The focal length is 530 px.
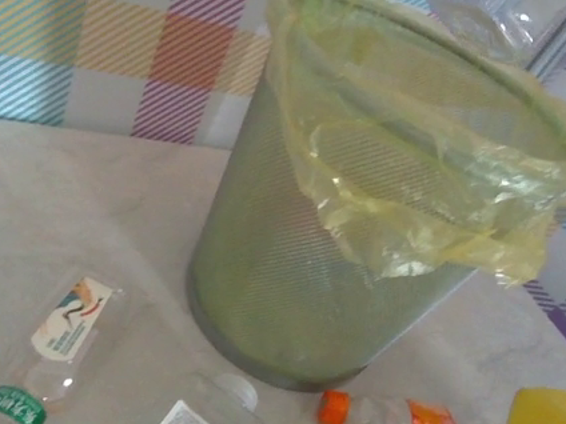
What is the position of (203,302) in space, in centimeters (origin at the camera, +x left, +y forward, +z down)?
(7.3, 47.5, 8.3)

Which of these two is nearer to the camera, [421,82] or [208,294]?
[208,294]

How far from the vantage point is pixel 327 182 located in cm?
32.4

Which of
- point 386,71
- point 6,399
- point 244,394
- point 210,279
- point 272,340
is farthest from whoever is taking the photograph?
point 386,71

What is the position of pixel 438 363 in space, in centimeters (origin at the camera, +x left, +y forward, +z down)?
(-17.3, 59.7, 17.0)

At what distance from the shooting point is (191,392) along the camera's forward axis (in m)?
0.373

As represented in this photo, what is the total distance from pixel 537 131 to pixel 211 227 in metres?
0.290

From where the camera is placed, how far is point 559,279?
0.842 metres

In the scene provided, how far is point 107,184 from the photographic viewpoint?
22.65 inches

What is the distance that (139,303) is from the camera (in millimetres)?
477

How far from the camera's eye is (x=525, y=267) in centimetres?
35.7

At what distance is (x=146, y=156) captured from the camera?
64.5cm

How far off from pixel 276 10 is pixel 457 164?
0.161 m

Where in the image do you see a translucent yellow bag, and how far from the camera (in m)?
[447,206], 0.308 m

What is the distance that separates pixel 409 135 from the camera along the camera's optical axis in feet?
0.963

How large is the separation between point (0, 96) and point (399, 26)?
435 mm

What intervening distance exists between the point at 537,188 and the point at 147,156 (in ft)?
1.532

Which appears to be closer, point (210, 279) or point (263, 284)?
point (263, 284)
